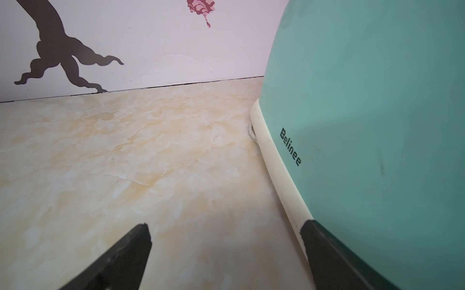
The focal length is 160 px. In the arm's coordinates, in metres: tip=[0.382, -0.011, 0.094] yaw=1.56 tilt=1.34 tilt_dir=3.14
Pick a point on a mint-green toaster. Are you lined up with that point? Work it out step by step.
Mint-green toaster: pixel (377, 112)
Spot straight below the gripper: (230, 275)
Offset right in the picture ≈ 0.084 m
Offset up in the picture ≈ 0.036 m
Picture right, in the arm's axes = (cos(yaw), sin(yaw)) = (cos(1.56), sin(1.56)) = (0.011, 1.000)
Picture up, in the arm's axes = (-sin(yaw), cos(yaw)) = (-1.000, 0.011)
Move = offset right * picture right + offset up * picture up = 0.084 * (0.011, 1.000) + 0.036 * (-1.000, 0.011) = (-0.035, 0.084) m
Target = tip + move = (0.382, -0.011) + (-0.035, 0.084) = (0.347, 0.073) m
Distance to move = sqrt((-0.035)^2 + 0.084^2) = 0.091 m
Lined up (within 0.02 m)? 0.091 >= 0.02, so no
